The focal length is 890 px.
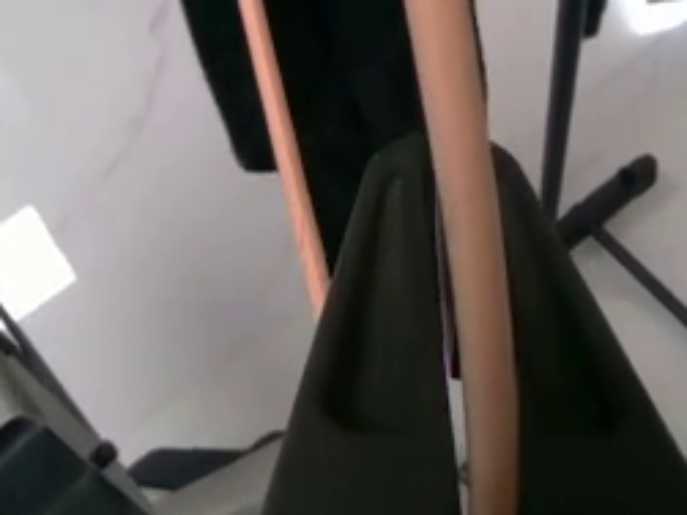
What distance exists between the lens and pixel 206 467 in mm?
911

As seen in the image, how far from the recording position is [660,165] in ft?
3.947

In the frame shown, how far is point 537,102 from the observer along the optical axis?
1.263 m

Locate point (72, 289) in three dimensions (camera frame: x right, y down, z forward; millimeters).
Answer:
(-377, 42, 1240)

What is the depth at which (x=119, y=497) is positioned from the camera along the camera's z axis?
400mm

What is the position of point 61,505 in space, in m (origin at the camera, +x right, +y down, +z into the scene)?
(-0.124, 0.108, 0.399)

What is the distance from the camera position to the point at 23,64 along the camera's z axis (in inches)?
54.79

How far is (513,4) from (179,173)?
1.869 feet

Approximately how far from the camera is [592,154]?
48.28 inches

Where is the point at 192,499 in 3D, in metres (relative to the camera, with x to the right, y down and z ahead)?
(-0.148, 0.236, 0.888)

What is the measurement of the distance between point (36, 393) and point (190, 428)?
2.474 ft

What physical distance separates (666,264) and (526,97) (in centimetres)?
31.1

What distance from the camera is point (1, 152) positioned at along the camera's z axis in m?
1.339

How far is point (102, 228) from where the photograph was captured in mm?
1266

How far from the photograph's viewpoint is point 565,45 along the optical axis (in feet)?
2.573
